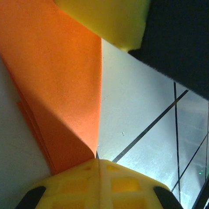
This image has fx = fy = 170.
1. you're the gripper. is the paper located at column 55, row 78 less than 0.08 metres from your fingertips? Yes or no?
Yes
